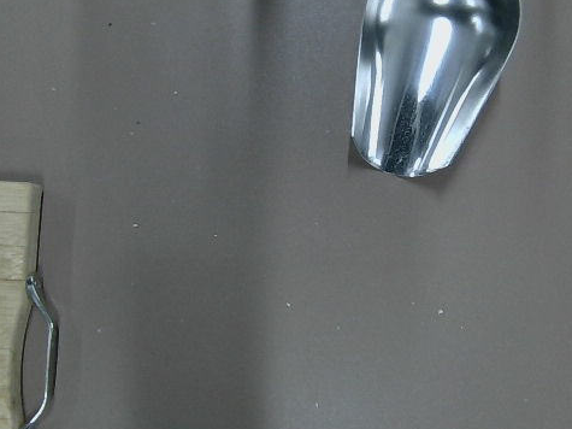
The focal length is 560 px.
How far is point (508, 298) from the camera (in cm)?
37.5
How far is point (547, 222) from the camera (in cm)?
37.8
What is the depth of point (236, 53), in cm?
38.8
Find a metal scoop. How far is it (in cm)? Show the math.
Position in the image: (436, 51)
Opposite edges: (360, 31), (500, 77)
Apparent size = sqrt((500 - 360)**2 + (77 - 31)**2) = 147 px
True size ~ 9.4 cm
Distance from the camera = focal length * true size / apparent size = 560 * 9.4 / 147 = 35.8 cm
